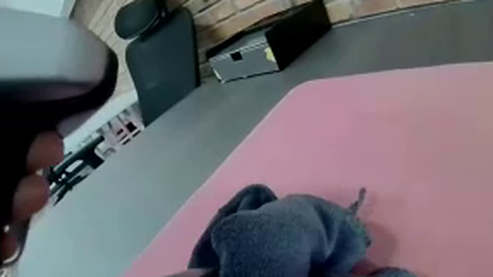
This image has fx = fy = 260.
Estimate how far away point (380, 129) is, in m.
0.216
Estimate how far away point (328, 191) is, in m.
0.185
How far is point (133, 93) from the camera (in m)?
1.329
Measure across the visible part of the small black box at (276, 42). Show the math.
True size ≈ 30.3 cm
Endpoints: (214, 73), (327, 17)
Apparent size = √((327 - 214)² + (73 - 17)²) = 126 px
